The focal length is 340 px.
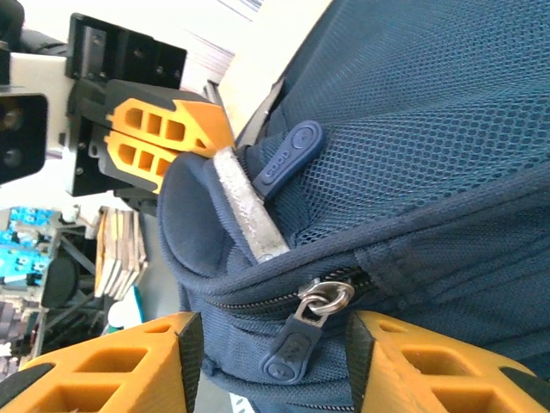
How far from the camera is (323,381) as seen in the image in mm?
100

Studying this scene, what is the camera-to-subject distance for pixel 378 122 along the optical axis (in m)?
0.095

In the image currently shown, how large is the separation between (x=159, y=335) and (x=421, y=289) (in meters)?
0.067

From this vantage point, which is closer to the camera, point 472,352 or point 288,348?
point 472,352

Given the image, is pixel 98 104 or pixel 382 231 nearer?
pixel 382 231

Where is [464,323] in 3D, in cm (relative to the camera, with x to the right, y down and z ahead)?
(5.3, 3.3, 9.3)

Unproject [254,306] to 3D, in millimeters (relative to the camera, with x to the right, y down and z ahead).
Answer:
(-6, 29, 95)

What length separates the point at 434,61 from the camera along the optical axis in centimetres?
11.3

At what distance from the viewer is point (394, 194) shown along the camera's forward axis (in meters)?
0.086

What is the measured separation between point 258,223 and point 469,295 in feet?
0.202

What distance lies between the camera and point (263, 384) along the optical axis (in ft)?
0.360

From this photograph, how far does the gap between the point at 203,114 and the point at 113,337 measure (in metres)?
0.106

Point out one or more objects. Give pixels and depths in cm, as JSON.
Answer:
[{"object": "backpack", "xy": [430, 112], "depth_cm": 8.8}]

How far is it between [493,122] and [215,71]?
2.247ft

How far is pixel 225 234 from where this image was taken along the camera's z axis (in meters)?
0.115

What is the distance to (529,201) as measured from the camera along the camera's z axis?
72 mm

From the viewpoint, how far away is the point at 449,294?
0.090 m
